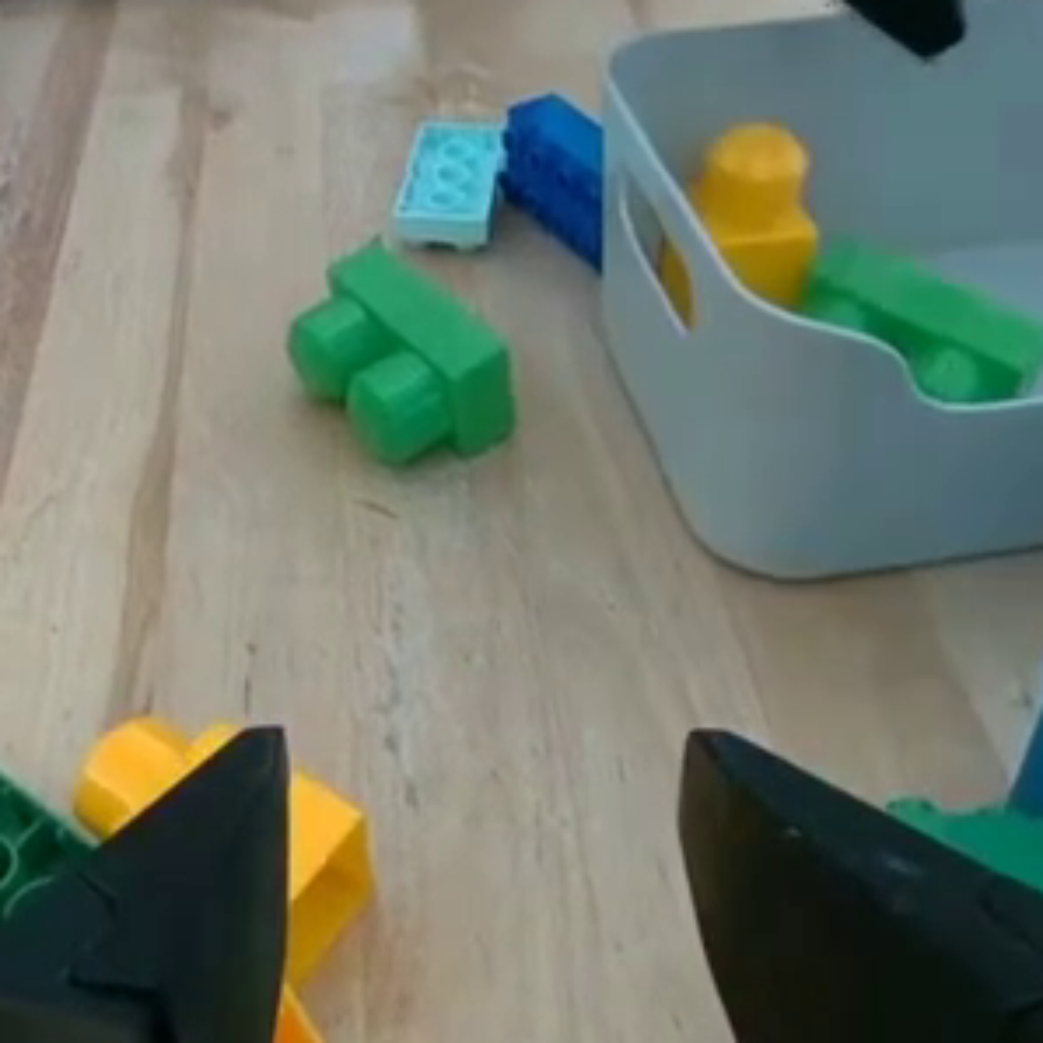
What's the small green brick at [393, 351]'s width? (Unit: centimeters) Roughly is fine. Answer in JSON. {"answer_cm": 6}
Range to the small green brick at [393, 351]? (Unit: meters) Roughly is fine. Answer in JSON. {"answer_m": 0.31}
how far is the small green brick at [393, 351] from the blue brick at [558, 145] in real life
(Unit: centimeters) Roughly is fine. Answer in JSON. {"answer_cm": 11}
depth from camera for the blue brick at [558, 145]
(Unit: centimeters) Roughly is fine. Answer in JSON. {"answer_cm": 36}
